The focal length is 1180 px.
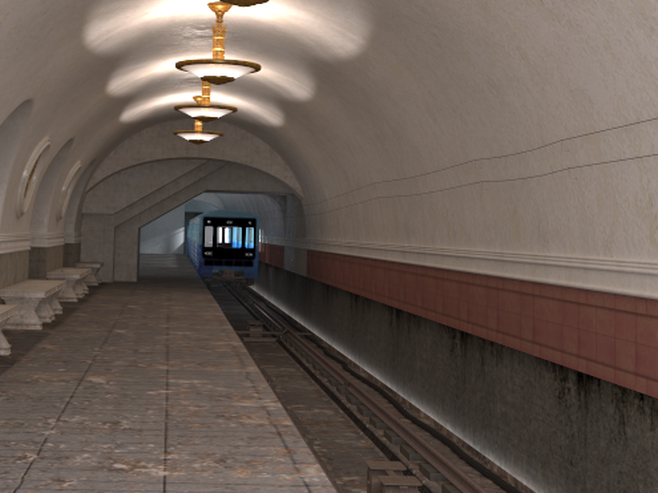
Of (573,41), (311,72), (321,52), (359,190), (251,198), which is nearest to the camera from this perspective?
(573,41)

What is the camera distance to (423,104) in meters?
13.5

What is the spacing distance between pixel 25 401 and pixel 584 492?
4.62m

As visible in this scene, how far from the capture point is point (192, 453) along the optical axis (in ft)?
23.8

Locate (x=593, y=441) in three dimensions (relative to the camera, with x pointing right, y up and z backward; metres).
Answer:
(2.12, -1.56, -9.95)

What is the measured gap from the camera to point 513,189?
11547 mm

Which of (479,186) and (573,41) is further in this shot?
(479,186)

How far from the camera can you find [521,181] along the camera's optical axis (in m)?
11.2

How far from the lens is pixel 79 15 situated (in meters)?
11.7

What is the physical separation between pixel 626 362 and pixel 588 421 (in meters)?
1.23

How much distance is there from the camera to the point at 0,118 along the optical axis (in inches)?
495

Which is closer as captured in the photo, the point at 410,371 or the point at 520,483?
the point at 520,483

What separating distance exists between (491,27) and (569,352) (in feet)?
9.20

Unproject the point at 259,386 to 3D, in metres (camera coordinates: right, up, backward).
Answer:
(-0.62, -1.22, -10.53)

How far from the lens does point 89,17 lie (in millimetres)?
12196

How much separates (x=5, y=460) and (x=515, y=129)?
19.4 feet

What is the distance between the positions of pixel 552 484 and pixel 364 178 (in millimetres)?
9100

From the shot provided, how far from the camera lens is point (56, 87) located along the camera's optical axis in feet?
47.4

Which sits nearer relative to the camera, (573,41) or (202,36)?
(573,41)

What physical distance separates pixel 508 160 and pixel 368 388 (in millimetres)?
7930

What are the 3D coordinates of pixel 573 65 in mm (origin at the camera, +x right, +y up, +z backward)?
(1815, 1351, -8905)

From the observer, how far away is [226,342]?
14.5m

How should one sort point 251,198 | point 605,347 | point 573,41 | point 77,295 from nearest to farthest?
point 573,41
point 605,347
point 77,295
point 251,198
